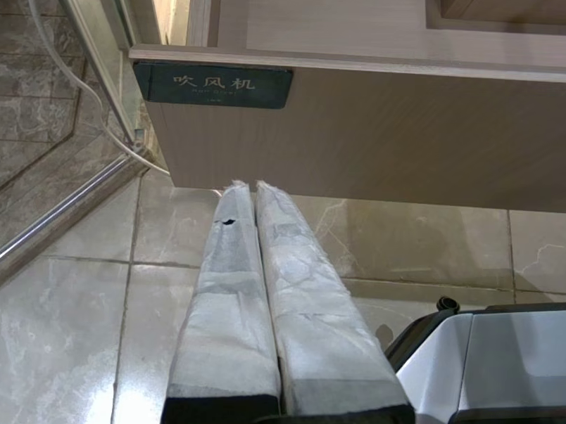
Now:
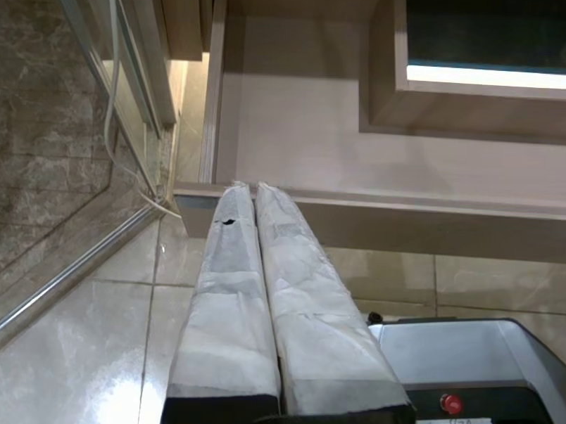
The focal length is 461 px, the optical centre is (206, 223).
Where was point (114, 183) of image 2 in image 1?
[80, 129]
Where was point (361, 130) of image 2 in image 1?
[430, 25]
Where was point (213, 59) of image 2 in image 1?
out of view
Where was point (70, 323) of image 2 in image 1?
[18, 315]
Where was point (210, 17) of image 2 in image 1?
out of view
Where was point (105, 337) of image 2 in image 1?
[65, 333]
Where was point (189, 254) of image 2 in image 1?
[179, 222]
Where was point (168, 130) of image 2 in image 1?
hidden
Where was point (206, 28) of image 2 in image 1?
out of view
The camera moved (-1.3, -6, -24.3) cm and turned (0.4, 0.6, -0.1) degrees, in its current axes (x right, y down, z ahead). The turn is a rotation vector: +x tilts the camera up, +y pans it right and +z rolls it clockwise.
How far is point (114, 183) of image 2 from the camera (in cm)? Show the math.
Match in image 1: (80, 129)
Lens distortion: small
Without the rotation = (80, 129) rotated by (-0.4, -0.6, 0.1) degrees = (75, 132)
Disparity in y = 132 − 183 = -51 px
Pixels from centre = 132 − 223 = -91 px
Depth = (focal length × move down − pixels from centre × move ahead) / disparity = (461 × (-6) − (-91) × (-24.3)) / (-51) = (-2766 − 2211.3) / (-51) = -4977.3 / (-51) = 97.6 cm
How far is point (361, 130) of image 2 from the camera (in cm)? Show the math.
Match in image 1: (430, 25)
Lens distortion: small
Without the rotation = (430, 25) rotated by (-0.4, -0.6, 0.1) degrees = (424, 30)
Disparity in y = 30 − 130 = -100 px
Pixels from centre = 30 − 223 = -193 px
Depth = (focal length × move down − pixels from centre × move ahead) / disparity = (461 × (-6) − (-193) × (-24.3)) / (-100) = (-2766 − 4689.9) / (-100) = -7455.9 / (-100) = 74.6 cm
